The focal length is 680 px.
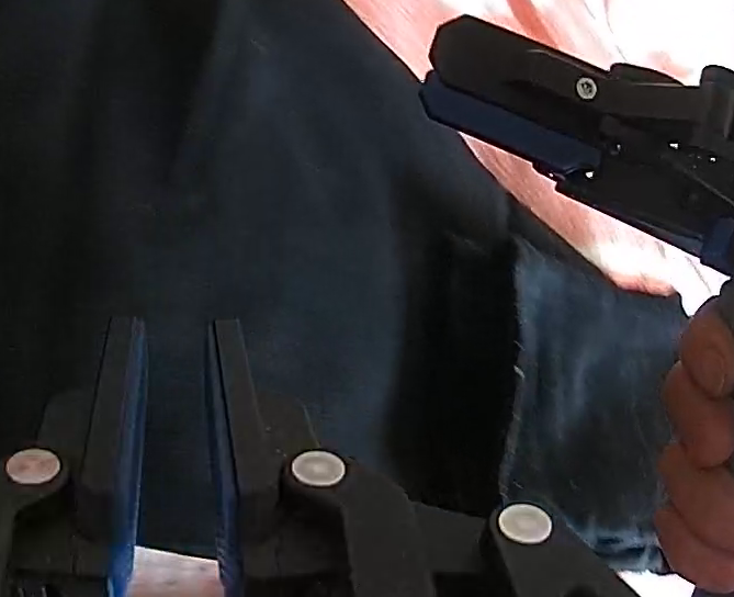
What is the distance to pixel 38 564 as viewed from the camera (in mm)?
69

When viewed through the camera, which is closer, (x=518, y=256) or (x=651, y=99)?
(x=651, y=99)

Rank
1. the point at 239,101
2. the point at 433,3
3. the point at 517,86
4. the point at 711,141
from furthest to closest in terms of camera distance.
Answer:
the point at 433,3
the point at 239,101
the point at 517,86
the point at 711,141

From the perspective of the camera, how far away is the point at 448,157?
347 mm

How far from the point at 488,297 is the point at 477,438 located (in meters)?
0.065

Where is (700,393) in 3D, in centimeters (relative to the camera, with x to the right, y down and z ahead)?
(11.1, 3.5, 20.2)

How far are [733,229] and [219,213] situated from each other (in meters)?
0.177

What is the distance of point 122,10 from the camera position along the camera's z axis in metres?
0.205

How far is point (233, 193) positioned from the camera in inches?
9.05

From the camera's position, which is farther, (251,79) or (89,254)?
(251,79)

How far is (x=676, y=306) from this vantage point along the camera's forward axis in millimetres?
459

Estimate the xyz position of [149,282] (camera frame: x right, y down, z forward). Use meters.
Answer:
(-0.065, -0.004, 0.196)

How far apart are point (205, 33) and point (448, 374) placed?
0.178 meters

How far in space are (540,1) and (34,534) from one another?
597 millimetres

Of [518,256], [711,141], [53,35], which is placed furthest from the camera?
[518,256]

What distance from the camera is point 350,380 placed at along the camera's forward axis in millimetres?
260

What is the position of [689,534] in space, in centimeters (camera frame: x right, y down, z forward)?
(11.5, 8.4, 20.4)

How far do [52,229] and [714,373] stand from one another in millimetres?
204

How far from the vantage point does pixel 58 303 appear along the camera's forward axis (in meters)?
0.171

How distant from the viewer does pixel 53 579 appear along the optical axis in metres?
0.069

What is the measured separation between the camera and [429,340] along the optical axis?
303mm

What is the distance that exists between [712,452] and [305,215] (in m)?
0.173

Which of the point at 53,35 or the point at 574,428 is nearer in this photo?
the point at 53,35
